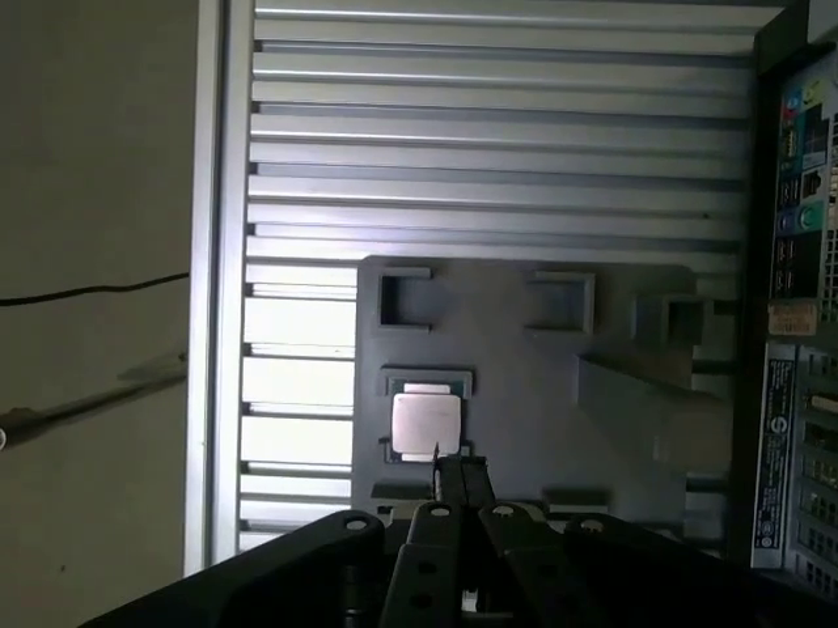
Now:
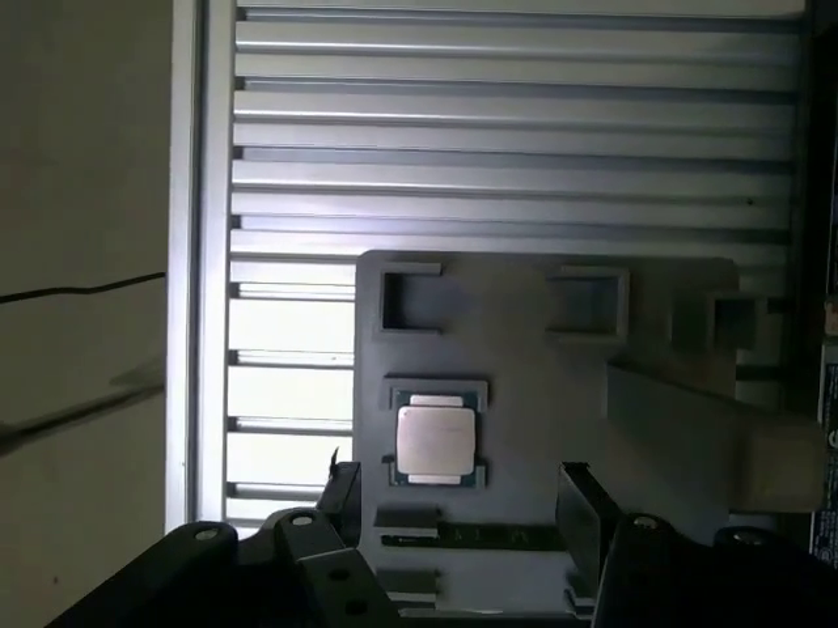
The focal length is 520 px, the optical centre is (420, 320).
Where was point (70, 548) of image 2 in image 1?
[76, 537]
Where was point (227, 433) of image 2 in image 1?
[241, 417]
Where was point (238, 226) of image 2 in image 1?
[253, 234]
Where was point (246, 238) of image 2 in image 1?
[260, 244]
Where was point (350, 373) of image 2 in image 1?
[351, 364]
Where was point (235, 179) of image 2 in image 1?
[250, 192]
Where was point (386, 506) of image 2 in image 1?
[382, 481]
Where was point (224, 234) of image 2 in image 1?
[241, 240]
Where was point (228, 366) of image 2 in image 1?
[243, 358]
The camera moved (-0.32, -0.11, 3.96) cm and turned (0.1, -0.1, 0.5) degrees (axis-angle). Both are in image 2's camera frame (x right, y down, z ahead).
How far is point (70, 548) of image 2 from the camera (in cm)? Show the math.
Same point in image 1: (76, 537)
Lens distortion: small
Without the rotation = (76, 537) rotated by (-0.1, 0.1, -0.5) degrees = (79, 541)
Disparity in x = 79 - 70 = 9 px, too small to triangulate
Depth by eye ~ 118.0 cm
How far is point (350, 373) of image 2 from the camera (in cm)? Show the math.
Same point in image 1: (351, 364)
Lens distortion: small
Without the rotation = (351, 364) rotated by (-0.1, 0.1, -0.5) degrees = (352, 366)
Disparity in y = 366 - 373 = -7 px, too small to triangulate
Depth by eye ~ 30.2 cm
